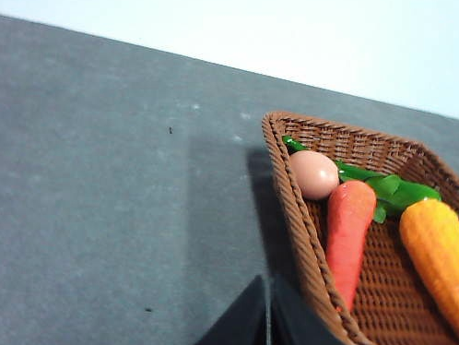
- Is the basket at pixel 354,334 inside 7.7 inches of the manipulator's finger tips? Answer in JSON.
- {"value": true}
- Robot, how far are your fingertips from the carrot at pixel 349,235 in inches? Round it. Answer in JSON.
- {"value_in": 8}
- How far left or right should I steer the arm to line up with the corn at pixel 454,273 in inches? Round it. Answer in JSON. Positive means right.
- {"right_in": 5}
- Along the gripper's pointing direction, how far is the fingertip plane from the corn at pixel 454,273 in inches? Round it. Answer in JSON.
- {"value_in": 6}
